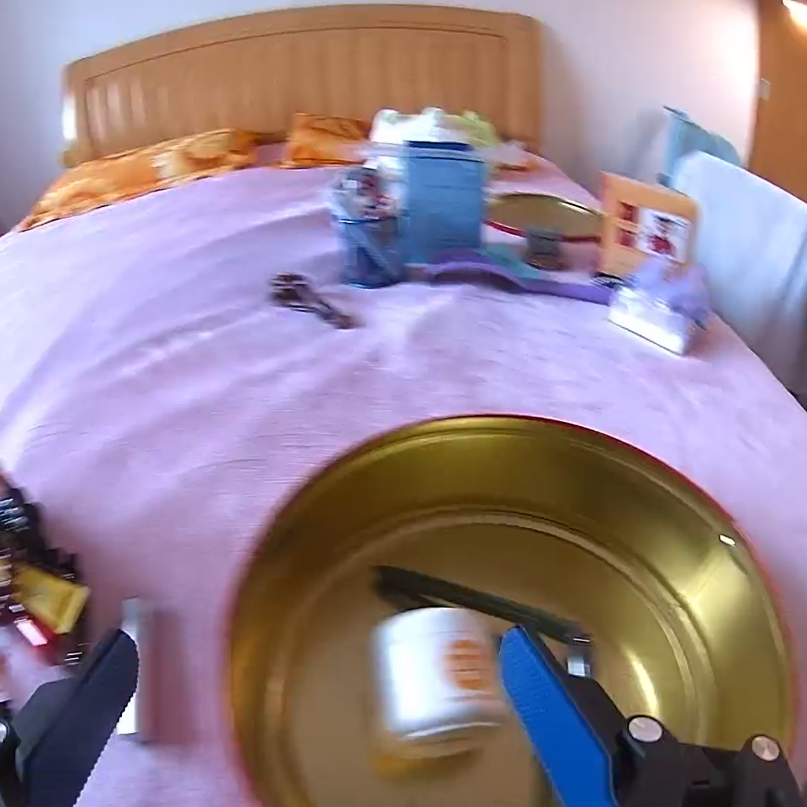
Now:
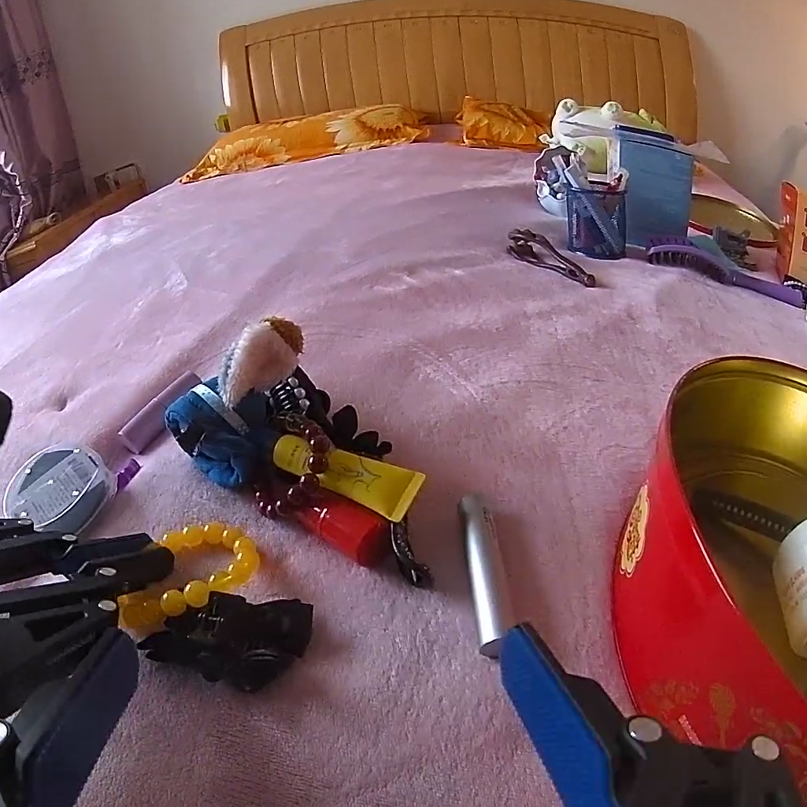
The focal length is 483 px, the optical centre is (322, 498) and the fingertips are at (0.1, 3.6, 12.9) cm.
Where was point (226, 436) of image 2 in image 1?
out of view
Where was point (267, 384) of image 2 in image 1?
out of view
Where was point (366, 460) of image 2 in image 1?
[45, 578]
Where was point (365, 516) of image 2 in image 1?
[44, 628]
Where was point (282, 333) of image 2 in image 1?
out of view
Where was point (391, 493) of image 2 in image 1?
[59, 608]
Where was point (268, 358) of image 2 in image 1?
out of view
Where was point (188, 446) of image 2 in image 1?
out of view
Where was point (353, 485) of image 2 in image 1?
[36, 602]
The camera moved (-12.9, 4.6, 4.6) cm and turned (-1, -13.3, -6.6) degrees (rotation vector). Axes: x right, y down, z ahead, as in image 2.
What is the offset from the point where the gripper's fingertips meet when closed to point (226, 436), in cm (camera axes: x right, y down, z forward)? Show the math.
In image 1: out of view, so can't triangulate
Depth ~ 25.1 cm
Right of the camera = (x - centre x) * depth / focal length = (226 - 322) * 25.1 / 483 = -5.0 cm
Down from the camera = (y - centre y) * depth / focal length = (436 - 498) * 25.1 / 483 = -3.2 cm
From the fingertips = (right, down, depth) - fingertips = (-5.0, -3.2, 25.1) - (0.1, 3.6, 12.9) = (-5.1, -6.8, 12.2) cm
Between the fingers? no
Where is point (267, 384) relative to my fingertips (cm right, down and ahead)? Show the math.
In image 1: out of view, so can't triangulate
Depth ~ 26.3 cm
Right of the camera ~ -3.1 cm
Down from the camera ~ -6.4 cm
From the fingertips = (right, down, depth) - fingertips = (-3.1, -6.4, 26.3) - (0.1, 3.6, 12.9) = (-3.2, -10.0, 13.4) cm
Between the fingers? no
